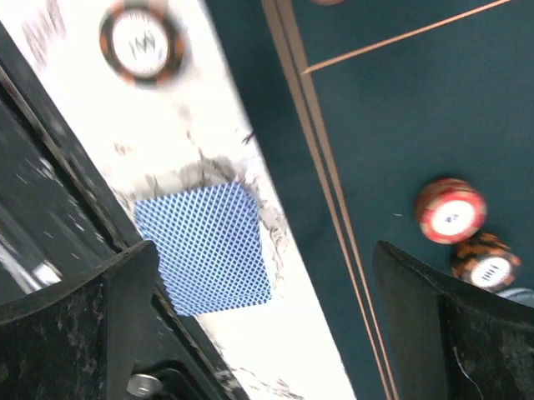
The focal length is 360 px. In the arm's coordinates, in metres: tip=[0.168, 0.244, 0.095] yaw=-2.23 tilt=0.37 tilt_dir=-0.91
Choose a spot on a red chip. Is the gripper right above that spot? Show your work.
Red chip: pixel (450, 206)
Where the gripper would land: (258, 168)
Offset right in the image ~ 0.120 m
Offset up in the image ~ -0.026 m
Image right, in the arm's axes = (cos(yaw), sin(yaw)) = (cos(-2.23), sin(-2.23)) = (-0.612, -0.790)
Image up, in the arm's axes = (-sin(yaw), cos(yaw)) = (0.790, -0.612)
Move = offset right * image right + offset up * image up = 0.120 * (-0.612, -0.790) + (-0.026) * (0.790, -0.612) = (-0.094, -0.079) m
Goal = tip + move = (0.168, 0.244) + (-0.094, -0.079) = (0.074, 0.165) m
Length of the move = sqrt((-0.094)**2 + (-0.079)**2) = 0.123 m
Lined up (within 0.02 m)? 0.123 >= 0.02, so no
